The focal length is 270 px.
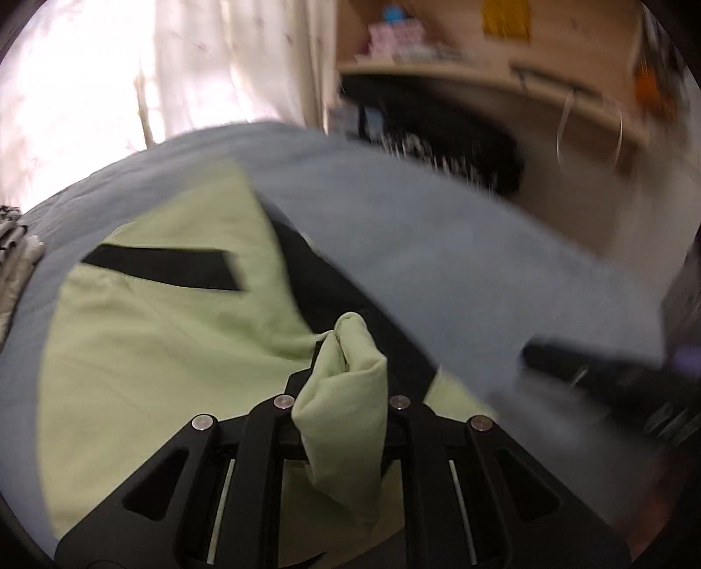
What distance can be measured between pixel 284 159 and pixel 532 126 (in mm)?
990

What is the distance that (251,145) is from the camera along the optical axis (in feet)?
2.138

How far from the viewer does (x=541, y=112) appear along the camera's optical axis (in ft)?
2.262

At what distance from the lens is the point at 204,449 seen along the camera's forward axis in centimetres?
5.7

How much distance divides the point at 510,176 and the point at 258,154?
3.374ft

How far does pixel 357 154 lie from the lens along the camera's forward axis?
57.2 centimetres

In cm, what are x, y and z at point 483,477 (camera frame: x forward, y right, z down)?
(4.9, 3.6, 5.1)

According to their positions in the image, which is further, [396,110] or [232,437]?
[396,110]

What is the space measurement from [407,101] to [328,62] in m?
0.543

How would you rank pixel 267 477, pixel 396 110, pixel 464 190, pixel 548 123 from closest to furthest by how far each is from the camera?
1. pixel 267 477
2. pixel 464 190
3. pixel 548 123
4. pixel 396 110

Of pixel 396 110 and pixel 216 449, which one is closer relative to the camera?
pixel 216 449

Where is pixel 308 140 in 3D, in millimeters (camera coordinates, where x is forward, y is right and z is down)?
(666, -98, -379)

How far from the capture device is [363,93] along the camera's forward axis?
3.550ft

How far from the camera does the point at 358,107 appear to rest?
3.839 ft

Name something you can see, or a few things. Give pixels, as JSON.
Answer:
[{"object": "blue-grey bedcover", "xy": [460, 245]}]

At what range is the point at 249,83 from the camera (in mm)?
1129

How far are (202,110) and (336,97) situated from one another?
29.37 inches

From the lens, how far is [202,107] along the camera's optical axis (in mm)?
1113
